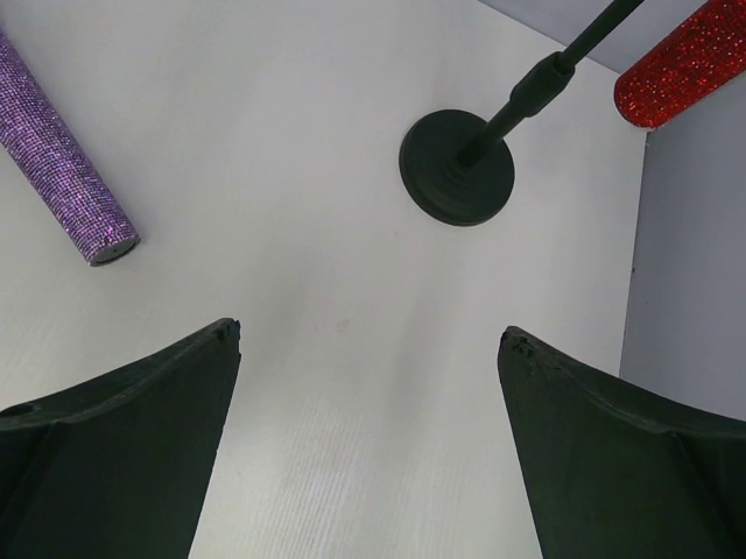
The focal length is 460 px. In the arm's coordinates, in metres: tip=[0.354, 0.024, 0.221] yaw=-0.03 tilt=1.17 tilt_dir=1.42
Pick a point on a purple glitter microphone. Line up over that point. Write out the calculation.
Purple glitter microphone: at (35, 134)
Where the gripper would land: (296, 375)
Error right in the image: about -0.179 m
Error up in the image: about 0.143 m
Image right, in the arm's axes = (cos(yaw), sin(yaw)) = (cos(-0.03), sin(-0.03)) = (1.000, -0.030)
Image up, in the arm's axes = (-sin(yaw), cos(yaw)) = (0.030, 1.000)
Move = error right * image right + error up * image up = -0.179 * (1.000, -0.030) + 0.143 * (0.030, 1.000) = (-0.175, 0.148) m
Goal = tip + move = (0.354, 0.024) + (-0.175, 0.148) = (0.179, 0.172) m
Length of the move = sqrt((-0.175)^2 + 0.148^2) = 0.229 m
Lined up before the move (within 0.02 m)? 0.229 >= 0.02, so no
